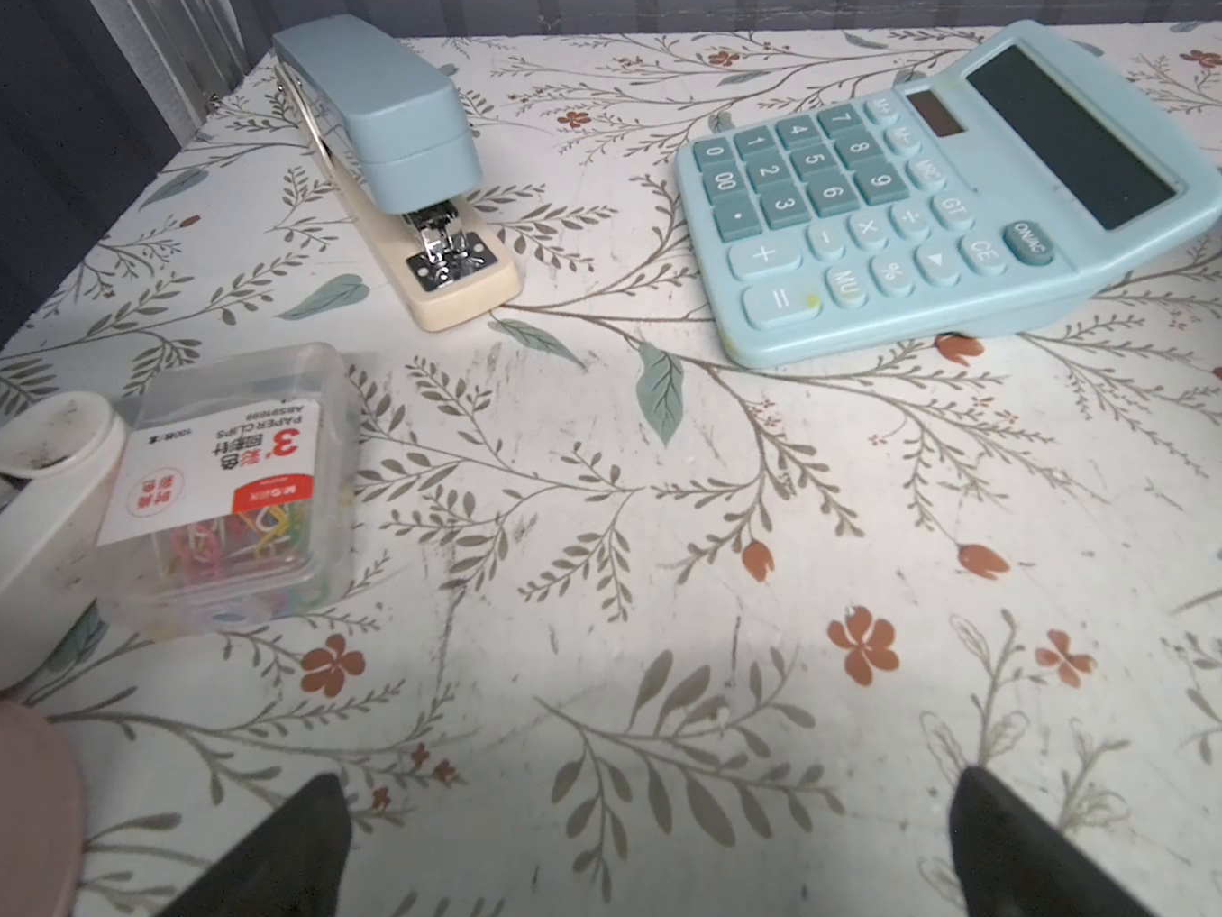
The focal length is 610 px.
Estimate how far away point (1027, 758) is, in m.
0.130
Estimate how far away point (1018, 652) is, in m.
0.142
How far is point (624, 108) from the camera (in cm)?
29.5
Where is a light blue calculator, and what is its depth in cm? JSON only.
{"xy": [954, 203], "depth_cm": 19.9}
